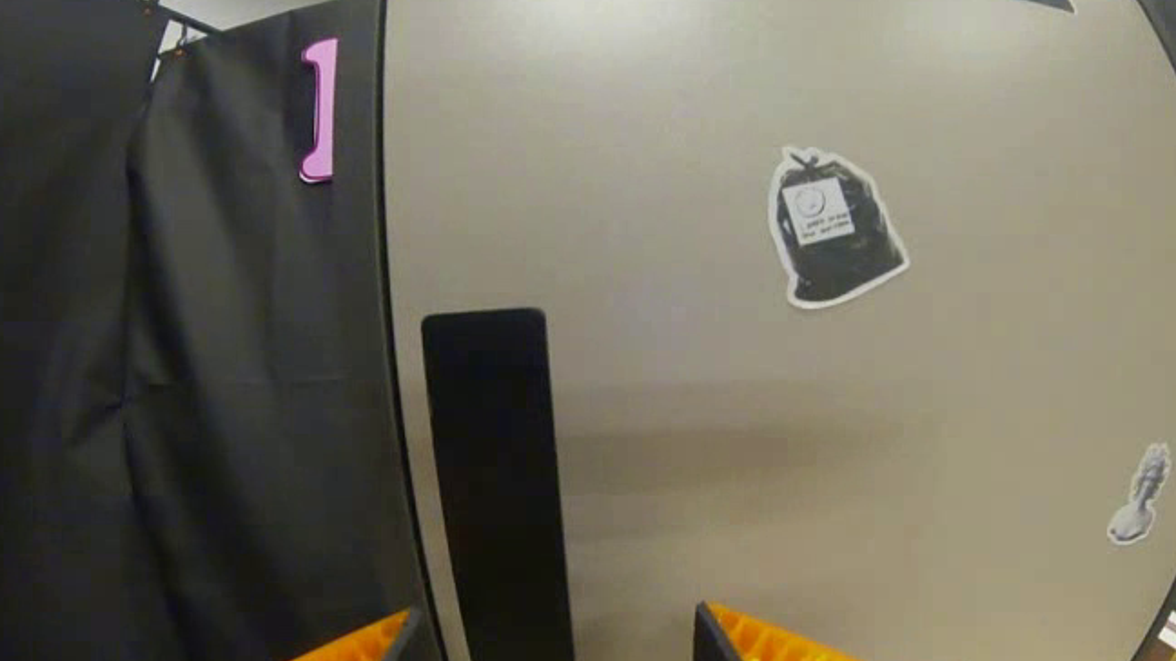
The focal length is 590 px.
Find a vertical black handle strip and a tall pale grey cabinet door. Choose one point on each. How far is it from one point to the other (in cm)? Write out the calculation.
Vertical black handle strip: at (501, 518), depth ~ 16.6 cm
Tall pale grey cabinet door: at (895, 434), depth ~ 16.2 cm
Difference in the image plane ~ 12.2 cm
Depth difference = 16.6 - 16.2 = 0.4 cm
Straight-line distance = sqrt(difference in the image plane**2 + depth difference**2) = sqrt(12.2**2 + 0.4**2) = 12.2 cm
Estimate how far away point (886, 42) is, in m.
0.151
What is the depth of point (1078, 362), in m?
0.155
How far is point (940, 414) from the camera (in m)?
0.160
